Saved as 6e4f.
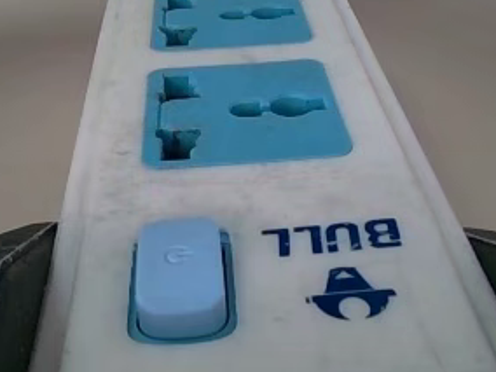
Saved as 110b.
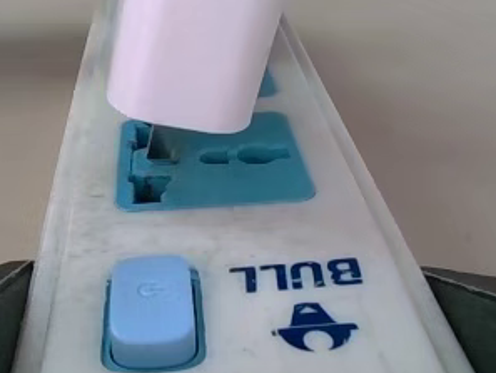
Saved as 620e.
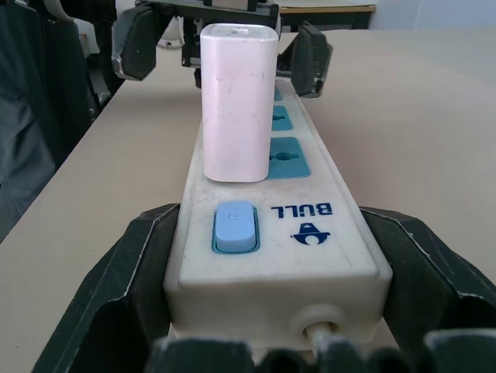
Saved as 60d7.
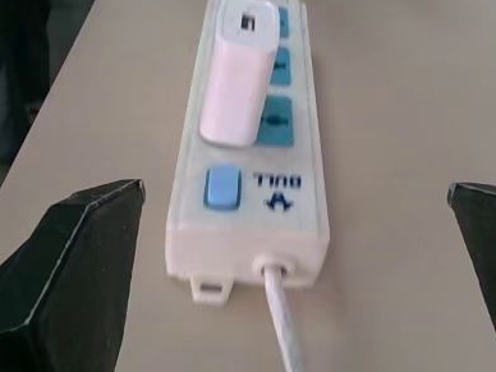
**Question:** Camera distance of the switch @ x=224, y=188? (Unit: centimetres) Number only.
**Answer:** 18.2

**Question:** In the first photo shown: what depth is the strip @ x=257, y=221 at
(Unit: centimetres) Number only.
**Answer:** 9.4

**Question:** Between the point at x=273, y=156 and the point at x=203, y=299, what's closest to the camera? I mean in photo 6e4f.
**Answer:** point at x=203, y=299

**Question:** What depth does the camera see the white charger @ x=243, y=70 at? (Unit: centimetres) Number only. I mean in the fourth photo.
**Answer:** 17.6

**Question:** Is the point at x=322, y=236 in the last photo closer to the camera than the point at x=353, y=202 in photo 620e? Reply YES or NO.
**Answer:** NO

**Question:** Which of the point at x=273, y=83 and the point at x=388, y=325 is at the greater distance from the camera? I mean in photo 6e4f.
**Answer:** point at x=273, y=83

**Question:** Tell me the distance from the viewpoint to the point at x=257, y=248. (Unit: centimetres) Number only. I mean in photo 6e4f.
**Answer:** 8.9

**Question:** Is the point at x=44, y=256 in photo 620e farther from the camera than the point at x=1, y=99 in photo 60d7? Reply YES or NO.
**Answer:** NO

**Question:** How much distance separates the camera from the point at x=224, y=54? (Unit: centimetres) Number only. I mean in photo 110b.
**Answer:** 9.4

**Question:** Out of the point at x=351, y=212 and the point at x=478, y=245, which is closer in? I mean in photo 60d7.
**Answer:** point at x=478, y=245

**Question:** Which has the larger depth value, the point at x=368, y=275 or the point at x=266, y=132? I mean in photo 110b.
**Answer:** point at x=266, y=132

